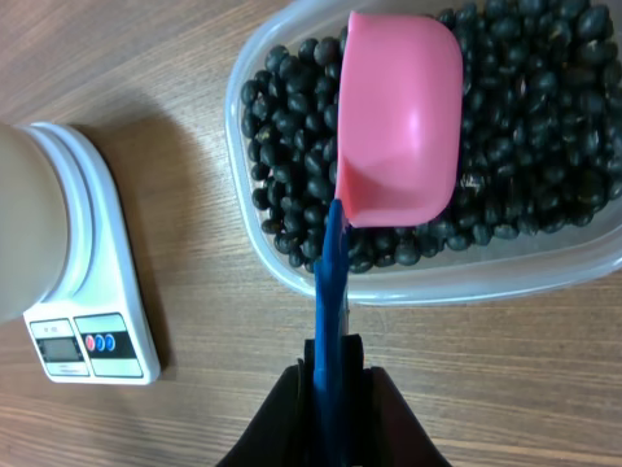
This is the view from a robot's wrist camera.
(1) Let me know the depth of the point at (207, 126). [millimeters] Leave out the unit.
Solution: 285
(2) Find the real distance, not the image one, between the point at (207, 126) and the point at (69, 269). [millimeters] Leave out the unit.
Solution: 149
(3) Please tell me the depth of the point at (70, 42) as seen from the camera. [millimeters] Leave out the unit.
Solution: 348
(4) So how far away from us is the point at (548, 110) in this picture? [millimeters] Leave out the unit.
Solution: 154
